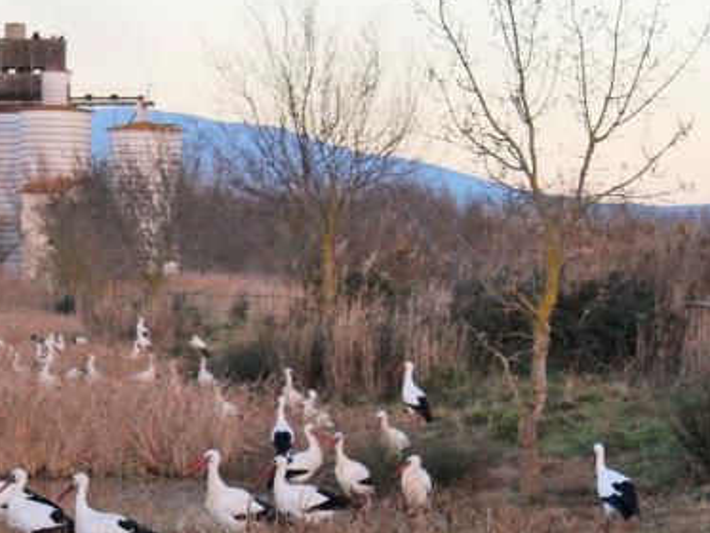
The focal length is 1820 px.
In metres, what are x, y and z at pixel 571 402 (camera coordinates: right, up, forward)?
(2.24, -1.42, 19.22)

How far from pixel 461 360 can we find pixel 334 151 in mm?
4241

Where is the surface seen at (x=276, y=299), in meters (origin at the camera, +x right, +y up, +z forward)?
(-1.39, -0.59, 32.38)

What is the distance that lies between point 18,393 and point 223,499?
23.2ft

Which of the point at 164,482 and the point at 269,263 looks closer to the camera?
the point at 164,482

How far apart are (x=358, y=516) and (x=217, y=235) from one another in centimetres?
3087

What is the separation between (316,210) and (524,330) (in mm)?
4893

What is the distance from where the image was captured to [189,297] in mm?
36289

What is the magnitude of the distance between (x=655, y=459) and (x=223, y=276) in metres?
32.8

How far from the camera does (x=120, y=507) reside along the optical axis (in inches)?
574

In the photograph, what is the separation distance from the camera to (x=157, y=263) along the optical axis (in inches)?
1370

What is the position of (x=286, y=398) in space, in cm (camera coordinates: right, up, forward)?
(-72, -139, 1914)

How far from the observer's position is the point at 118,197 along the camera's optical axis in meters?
38.3

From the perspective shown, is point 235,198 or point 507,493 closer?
point 507,493

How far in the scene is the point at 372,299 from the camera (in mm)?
26209

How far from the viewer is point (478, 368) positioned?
878 inches

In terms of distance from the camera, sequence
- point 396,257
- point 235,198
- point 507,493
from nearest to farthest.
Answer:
1. point 507,493
2. point 396,257
3. point 235,198

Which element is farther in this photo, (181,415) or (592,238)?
(592,238)

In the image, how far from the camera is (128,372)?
79.2 feet

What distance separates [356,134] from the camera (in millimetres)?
25302

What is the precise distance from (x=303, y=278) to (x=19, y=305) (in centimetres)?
1942

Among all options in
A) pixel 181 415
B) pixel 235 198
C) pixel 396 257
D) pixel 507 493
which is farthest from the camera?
pixel 235 198

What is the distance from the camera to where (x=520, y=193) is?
13.8 m
